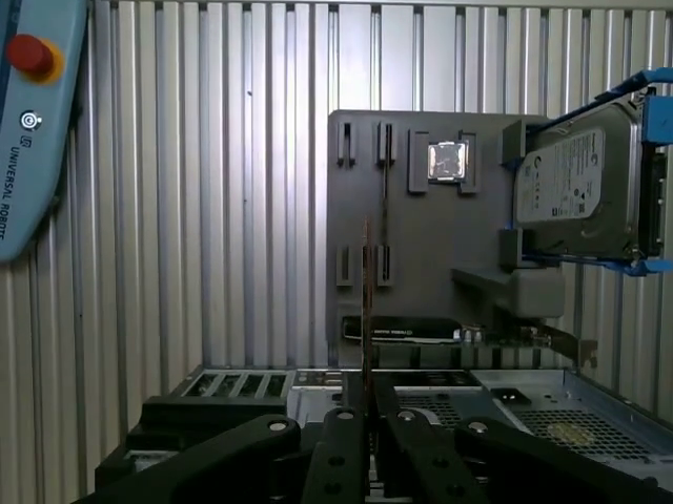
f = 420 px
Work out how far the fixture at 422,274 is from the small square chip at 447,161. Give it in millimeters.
around 105 millimeters
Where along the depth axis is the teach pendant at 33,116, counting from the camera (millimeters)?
around 343 millimeters
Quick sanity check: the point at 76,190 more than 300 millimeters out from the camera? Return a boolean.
true
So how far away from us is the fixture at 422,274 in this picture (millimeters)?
around 385 millimeters
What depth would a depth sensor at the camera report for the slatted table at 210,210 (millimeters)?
around 383 millimeters
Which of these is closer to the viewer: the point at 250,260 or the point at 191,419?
the point at 191,419
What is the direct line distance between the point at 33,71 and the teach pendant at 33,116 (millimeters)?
around 35 millimeters
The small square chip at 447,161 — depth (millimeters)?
around 372 millimeters
